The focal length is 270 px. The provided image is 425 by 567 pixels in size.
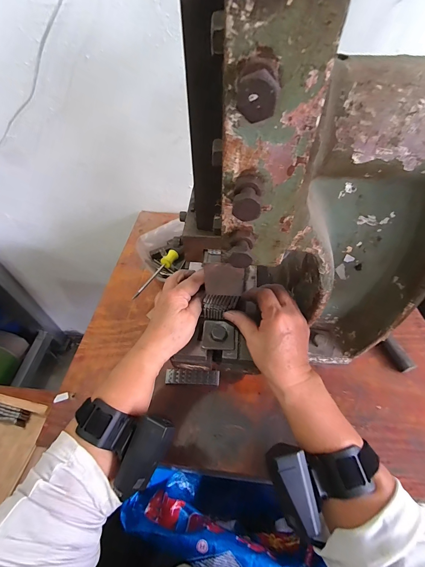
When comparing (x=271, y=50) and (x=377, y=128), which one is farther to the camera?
(x=377, y=128)

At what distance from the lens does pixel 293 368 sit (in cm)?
28.3

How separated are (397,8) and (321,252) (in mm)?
382

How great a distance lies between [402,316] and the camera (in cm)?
32.5

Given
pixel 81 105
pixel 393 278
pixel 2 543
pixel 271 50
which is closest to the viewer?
pixel 271 50

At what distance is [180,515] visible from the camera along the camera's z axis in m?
0.518

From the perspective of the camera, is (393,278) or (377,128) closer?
(377,128)

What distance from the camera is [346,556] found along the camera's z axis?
0.237 meters

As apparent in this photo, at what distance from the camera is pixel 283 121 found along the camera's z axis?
5.66 inches

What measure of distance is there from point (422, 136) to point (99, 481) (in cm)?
38.6

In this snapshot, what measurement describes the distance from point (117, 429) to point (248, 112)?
291 mm

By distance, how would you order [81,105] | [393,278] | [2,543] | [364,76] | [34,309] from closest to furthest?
1. [364,76]
2. [2,543]
3. [393,278]
4. [81,105]
5. [34,309]

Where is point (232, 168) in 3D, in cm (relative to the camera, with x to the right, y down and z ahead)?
(1.2, -7.0, 16.7)

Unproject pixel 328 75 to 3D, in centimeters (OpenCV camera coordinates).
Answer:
(5.4, -9.6, 12.7)

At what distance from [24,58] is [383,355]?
74.0cm

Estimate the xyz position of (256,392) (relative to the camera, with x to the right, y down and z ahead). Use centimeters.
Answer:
(6.3, 15.6, 39.6)

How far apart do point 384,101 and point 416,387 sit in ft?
1.297

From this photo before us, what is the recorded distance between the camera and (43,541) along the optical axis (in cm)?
22.3

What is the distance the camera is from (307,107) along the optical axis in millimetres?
138

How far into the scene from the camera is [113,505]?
0.856 ft

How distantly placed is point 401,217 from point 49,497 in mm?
417

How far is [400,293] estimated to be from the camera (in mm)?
325

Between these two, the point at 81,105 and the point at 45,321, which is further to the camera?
the point at 45,321
